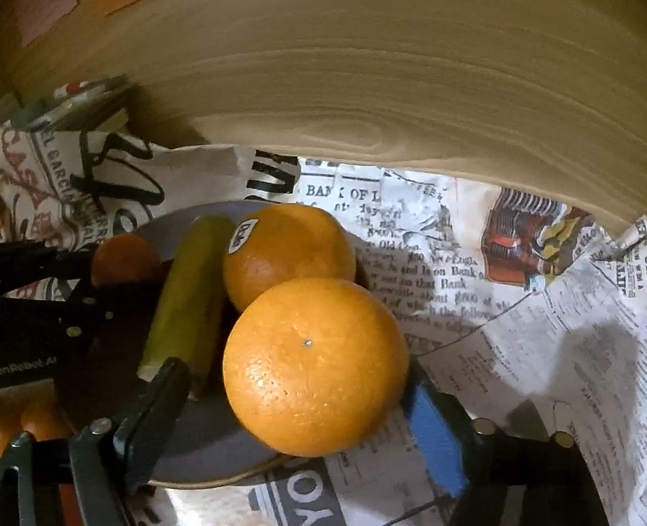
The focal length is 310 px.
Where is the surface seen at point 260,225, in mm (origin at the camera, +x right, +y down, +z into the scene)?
(-28, -17, 138)

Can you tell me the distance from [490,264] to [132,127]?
36.1 centimetres

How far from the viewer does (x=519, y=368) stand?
0.144 m

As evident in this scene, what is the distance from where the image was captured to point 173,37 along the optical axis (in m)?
0.190

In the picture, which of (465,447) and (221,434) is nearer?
(465,447)

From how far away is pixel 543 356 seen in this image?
0.488ft

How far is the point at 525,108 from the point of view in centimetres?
16.5

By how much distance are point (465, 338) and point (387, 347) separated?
9.6cm

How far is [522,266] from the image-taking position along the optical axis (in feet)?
0.653

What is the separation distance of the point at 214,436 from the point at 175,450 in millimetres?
20

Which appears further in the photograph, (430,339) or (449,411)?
(430,339)

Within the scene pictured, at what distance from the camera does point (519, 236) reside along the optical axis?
0.707 feet

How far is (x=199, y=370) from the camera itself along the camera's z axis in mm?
124

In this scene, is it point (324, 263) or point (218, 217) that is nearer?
point (324, 263)

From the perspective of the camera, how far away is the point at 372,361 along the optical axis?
0.289ft

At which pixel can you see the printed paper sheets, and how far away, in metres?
(550, 353), 0.150 metres

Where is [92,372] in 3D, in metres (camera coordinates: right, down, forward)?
(-0.129, 0.060, 0.132)

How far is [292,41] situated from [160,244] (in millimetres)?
179
